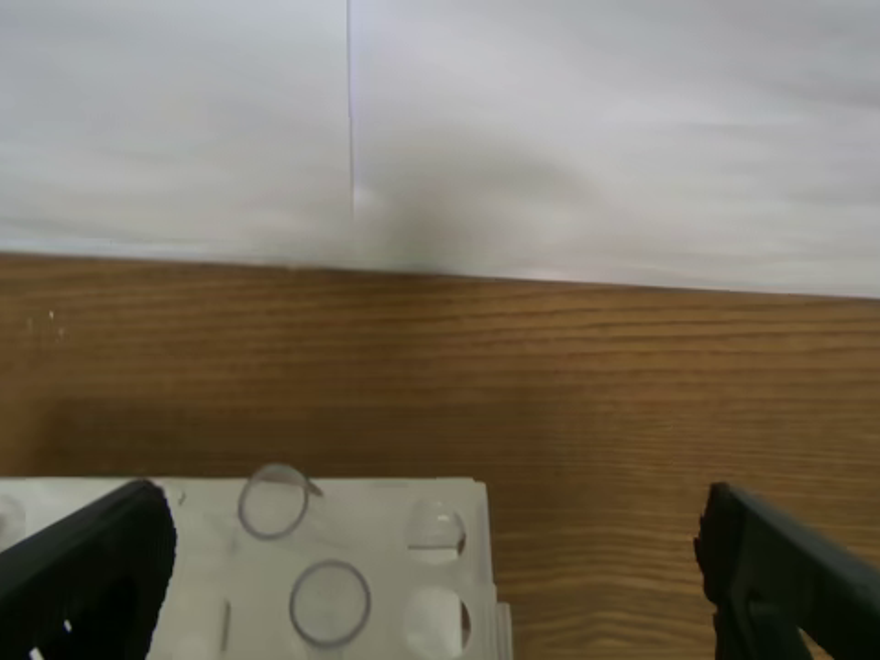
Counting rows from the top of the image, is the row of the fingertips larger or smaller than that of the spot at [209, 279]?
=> larger
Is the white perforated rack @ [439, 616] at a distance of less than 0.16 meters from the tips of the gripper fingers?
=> yes
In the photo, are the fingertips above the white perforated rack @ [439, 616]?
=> yes
